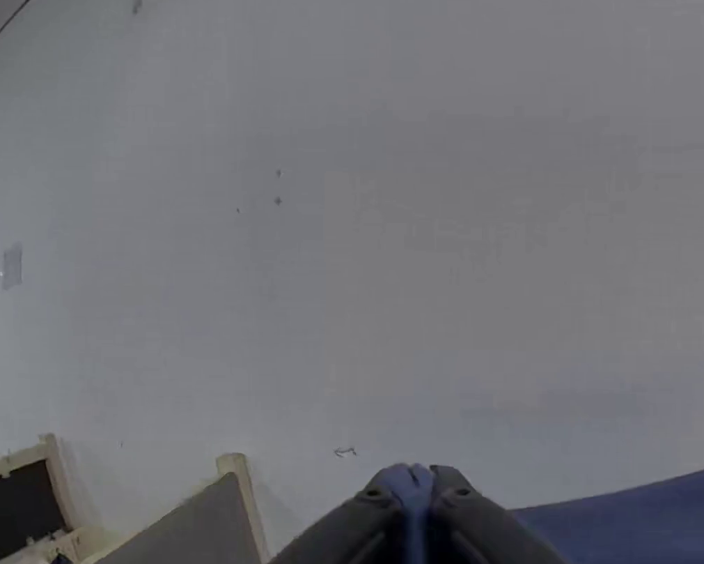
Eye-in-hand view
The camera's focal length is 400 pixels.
Seen from the camera, the surface at x=234, y=113 lies at a depth of 0.891 meters.
Of the surface at x=221, y=439 and the surface at x=562, y=385, the shallower in depth is the surface at x=562, y=385.
From the camera, the surface at x=269, y=129 is more distant than the surface at x=489, y=267 by 0.158 meters.
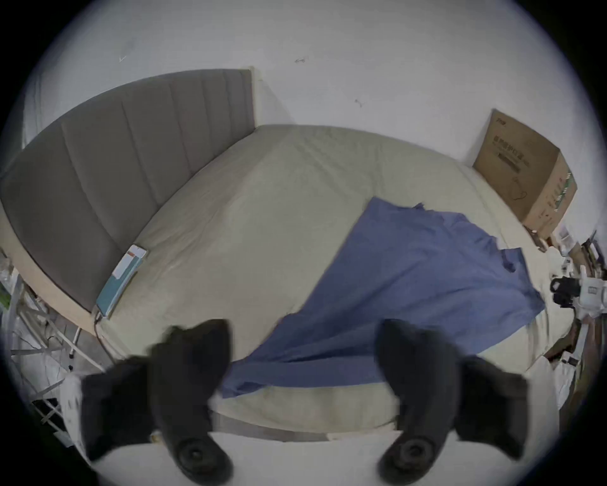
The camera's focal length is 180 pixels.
Seen from the camera, the surface at x=285, y=326 lies at a depth of 0.220 meters.
Of the surface at x=368, y=309 and the surface at x=202, y=154, the shallower in depth is the surface at x=368, y=309.
